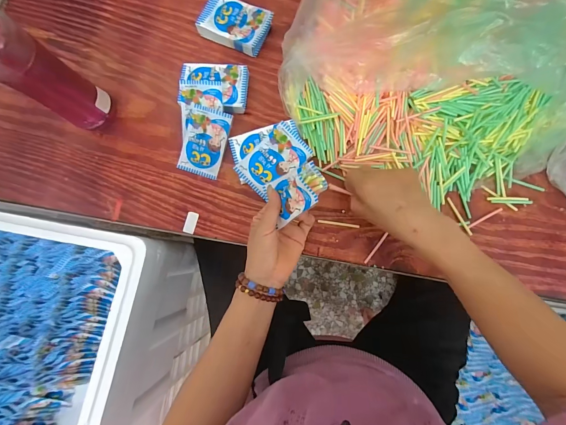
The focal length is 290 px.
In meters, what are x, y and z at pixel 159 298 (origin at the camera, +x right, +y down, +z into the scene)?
(-0.207, 0.144, 0.507)

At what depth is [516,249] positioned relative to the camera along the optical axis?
1.331ft

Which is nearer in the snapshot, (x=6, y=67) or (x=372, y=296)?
(x=6, y=67)

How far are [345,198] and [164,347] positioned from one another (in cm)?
43.7

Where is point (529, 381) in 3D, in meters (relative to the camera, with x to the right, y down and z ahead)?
(0.247, 0.169, 0.284)

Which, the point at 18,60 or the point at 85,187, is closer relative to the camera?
the point at 18,60

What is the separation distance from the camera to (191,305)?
0.853 m

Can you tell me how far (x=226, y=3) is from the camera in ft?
1.539

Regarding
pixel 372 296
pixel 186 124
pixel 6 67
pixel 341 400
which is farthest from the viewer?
pixel 372 296

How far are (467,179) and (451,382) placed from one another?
350 mm

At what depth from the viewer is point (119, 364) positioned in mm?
428

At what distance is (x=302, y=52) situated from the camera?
37.0 cm

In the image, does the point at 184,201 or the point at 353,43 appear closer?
the point at 353,43

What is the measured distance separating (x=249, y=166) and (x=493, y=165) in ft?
1.191

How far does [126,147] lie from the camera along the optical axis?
0.475m

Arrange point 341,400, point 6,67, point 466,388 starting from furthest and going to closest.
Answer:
point 466,388 → point 6,67 → point 341,400

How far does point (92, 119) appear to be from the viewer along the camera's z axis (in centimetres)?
45.4

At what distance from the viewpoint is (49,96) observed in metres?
0.389

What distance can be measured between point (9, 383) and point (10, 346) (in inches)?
2.52

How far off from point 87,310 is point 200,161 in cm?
36.7

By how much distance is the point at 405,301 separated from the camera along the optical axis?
1.800ft

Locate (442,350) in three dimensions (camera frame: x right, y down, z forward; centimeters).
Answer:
(28.4, 24.2, 50.6)

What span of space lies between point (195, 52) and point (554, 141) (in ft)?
1.859
